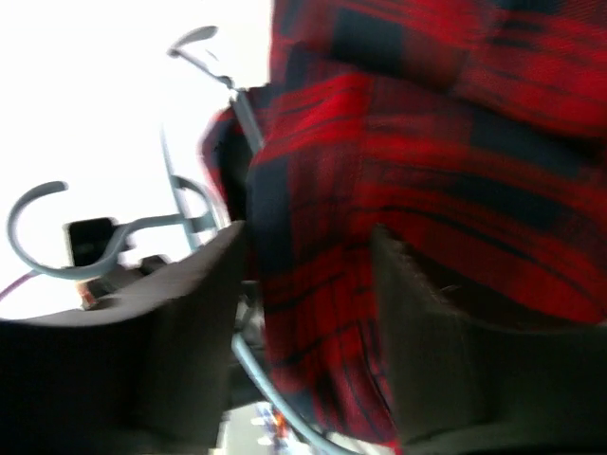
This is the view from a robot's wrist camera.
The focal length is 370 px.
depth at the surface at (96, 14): 58.7 cm
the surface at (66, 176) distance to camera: 58.5 cm
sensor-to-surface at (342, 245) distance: 15.8 cm
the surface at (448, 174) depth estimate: 15.4 cm
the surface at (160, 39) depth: 63.1 cm
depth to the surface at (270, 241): 15.7 cm
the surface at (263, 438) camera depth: 40.4 cm
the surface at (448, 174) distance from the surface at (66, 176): 62.5 cm
